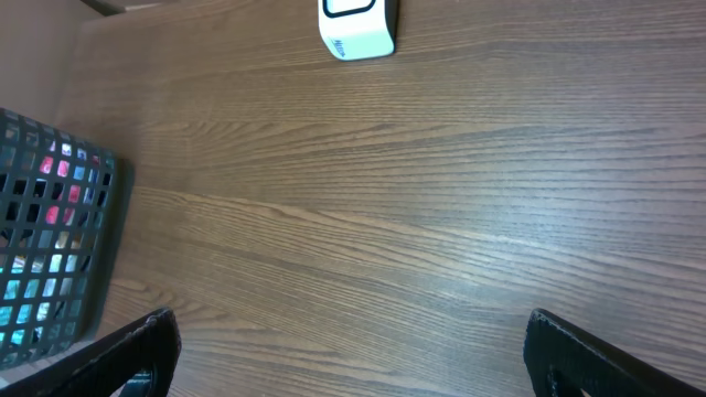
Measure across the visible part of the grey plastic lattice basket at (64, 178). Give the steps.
Actual span ~ 34.0 cm
Edges: (66, 133), (66, 349)
Span in pixels = 349 - 133 = 216 px
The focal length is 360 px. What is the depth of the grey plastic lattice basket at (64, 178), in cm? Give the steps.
Depth = focal length * actual span / span in pixels = 360 * 34.0 / 216 = 56.7 cm
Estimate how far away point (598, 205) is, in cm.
33.7
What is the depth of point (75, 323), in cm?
57.3
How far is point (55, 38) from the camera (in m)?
0.851
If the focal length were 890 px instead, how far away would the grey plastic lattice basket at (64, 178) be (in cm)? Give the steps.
Depth = focal length * actual span / span in pixels = 890 * 34.0 / 216 = 140.1 cm
